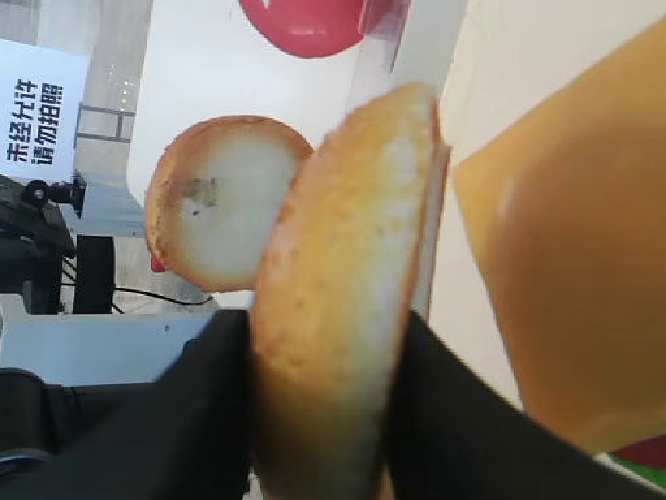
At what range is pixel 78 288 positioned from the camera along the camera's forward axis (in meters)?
2.757

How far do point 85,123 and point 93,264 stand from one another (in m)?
0.895

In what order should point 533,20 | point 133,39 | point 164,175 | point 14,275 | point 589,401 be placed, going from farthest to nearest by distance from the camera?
point 133,39, point 14,275, point 164,175, point 533,20, point 589,401

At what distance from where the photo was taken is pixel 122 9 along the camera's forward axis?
13.004ft

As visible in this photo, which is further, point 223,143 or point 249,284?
point 249,284

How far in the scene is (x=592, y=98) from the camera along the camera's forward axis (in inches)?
6.46

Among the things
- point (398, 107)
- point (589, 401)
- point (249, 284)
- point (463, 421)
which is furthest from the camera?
point (249, 284)

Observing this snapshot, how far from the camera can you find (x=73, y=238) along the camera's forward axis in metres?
1.271

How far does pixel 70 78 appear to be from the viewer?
2.832 m

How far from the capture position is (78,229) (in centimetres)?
129.6

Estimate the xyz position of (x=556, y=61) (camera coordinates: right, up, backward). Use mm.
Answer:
(83, 70, -236)

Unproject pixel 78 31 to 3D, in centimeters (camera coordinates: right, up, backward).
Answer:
(-189.9, 162.8, -466.1)

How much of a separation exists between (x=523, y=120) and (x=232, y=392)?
0.122 metres

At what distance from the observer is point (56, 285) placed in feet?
9.465

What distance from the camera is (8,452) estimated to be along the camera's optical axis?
37.1cm

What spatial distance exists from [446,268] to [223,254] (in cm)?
11.5

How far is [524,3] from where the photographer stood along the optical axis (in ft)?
0.816

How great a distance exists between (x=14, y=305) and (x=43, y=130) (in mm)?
2194

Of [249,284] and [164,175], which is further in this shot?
[249,284]

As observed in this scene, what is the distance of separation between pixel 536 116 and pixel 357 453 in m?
0.117

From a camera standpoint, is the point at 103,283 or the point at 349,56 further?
the point at 103,283

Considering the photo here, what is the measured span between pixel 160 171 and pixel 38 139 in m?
2.872

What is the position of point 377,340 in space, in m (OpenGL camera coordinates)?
(0.006, -0.013, -0.091)
